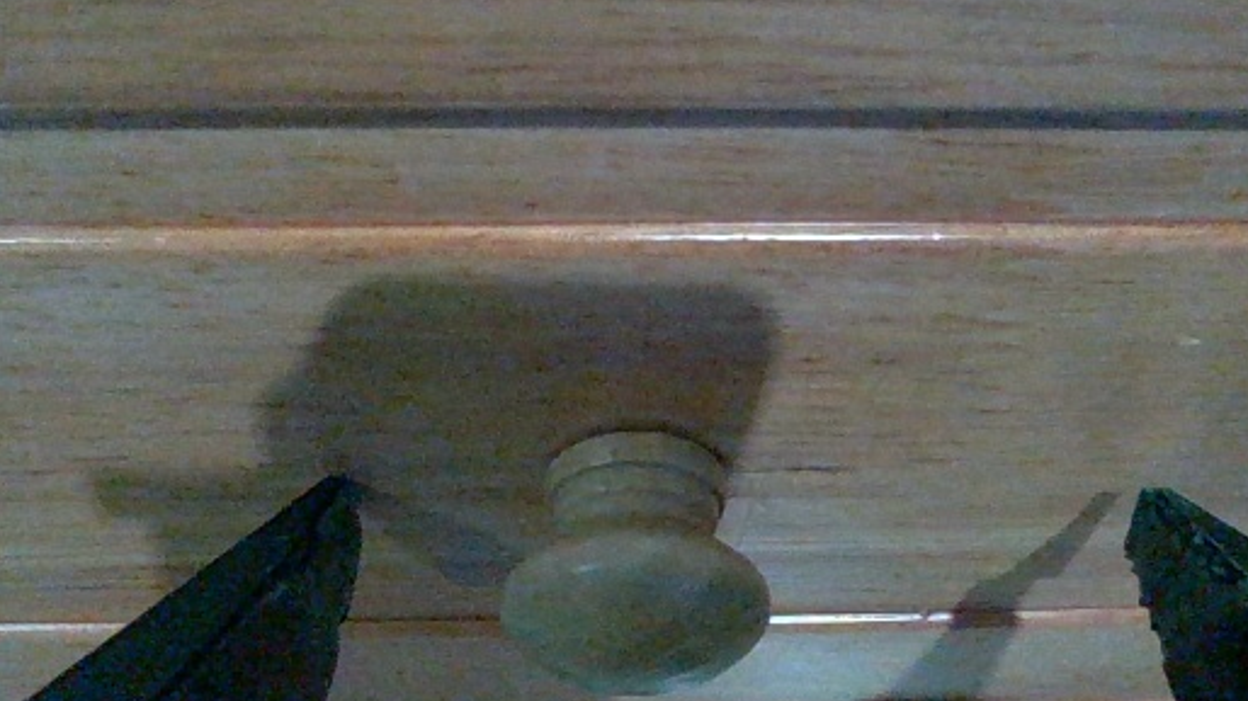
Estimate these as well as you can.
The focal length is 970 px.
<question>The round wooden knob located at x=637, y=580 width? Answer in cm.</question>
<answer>That'd be about 2.0 cm.</answer>
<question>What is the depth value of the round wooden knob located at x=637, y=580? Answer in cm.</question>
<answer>Looks like 8.1 cm.</answer>
